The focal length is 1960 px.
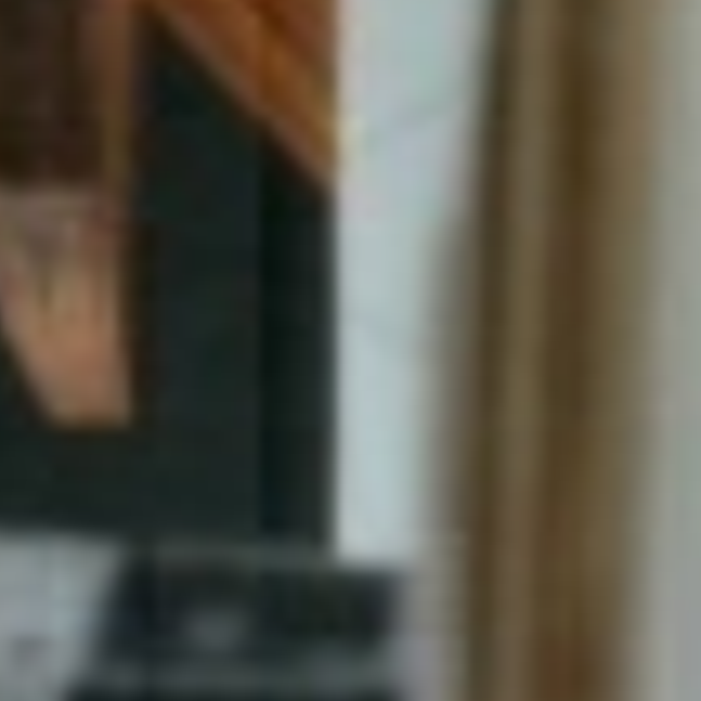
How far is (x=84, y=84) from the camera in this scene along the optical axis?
155 millimetres

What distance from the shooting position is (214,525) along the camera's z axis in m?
0.589

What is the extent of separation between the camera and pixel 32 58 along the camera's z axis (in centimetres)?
15.6

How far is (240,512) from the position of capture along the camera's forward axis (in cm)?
58.8

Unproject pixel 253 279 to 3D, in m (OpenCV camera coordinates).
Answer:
(-0.028, -0.021, 0.581)

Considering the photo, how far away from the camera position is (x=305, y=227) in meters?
0.579

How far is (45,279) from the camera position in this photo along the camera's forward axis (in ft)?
0.598

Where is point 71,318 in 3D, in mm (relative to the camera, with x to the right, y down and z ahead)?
(-28, -3, 203)

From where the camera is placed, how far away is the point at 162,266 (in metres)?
0.586

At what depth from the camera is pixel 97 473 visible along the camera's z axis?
592 mm

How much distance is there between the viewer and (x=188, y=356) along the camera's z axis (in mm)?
586
